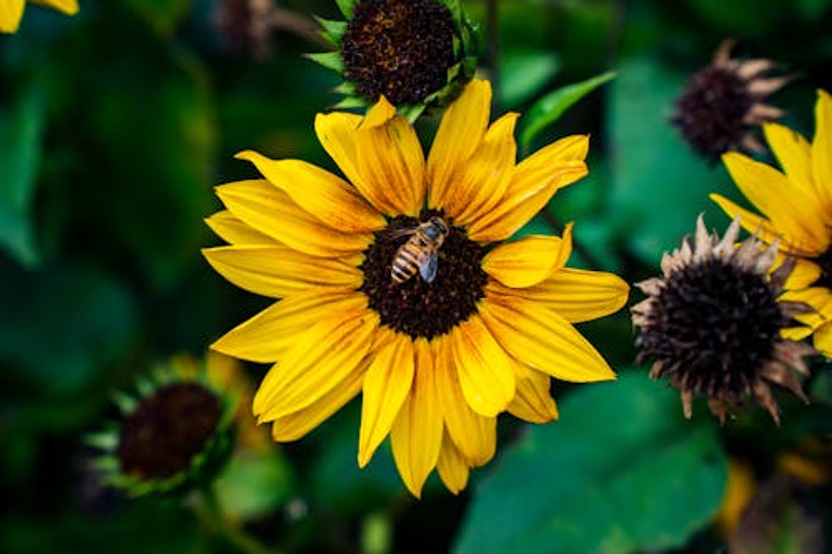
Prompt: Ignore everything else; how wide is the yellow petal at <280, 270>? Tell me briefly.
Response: The yellow petal at <280, 270> measures 0.9 cm across.

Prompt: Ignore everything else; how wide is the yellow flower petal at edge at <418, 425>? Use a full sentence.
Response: The yellow flower petal at edge at <418, 425> measures 0.8 cm across.

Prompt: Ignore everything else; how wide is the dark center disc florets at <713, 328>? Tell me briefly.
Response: The dark center disc florets at <713, 328> measure 2.2 cm across.

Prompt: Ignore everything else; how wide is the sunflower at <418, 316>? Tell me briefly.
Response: The sunflower at <418, 316> measures 7.7 cm across.

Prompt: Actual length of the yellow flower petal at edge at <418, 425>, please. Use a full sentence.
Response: The true length of the yellow flower petal at edge at <418, 425>, not its pixel size, is 2.8 cm.

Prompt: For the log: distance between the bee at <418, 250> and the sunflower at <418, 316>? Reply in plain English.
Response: Straight-line distance, the bee at <418, 250> to the sunflower at <418, 316>: 1.8 cm.

